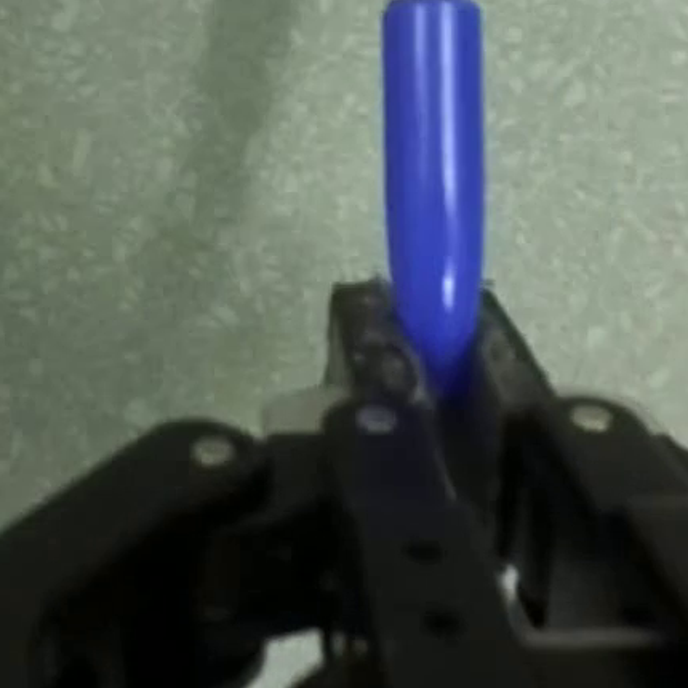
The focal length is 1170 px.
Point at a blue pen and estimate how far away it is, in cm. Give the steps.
Position in the image: (434, 167)
Edge pixels: (382, 19), (480, 17)
Size in pixels = sqrt((480 - 382)**2 + (19 - 17)**2) = 98 px
True size ~ 1.2 cm
Depth = focal length * true size / size in pixels = 1170 * 1.2 / 98 = 14.3 cm
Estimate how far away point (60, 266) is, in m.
0.24
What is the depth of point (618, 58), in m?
0.20
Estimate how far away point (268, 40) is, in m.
0.21
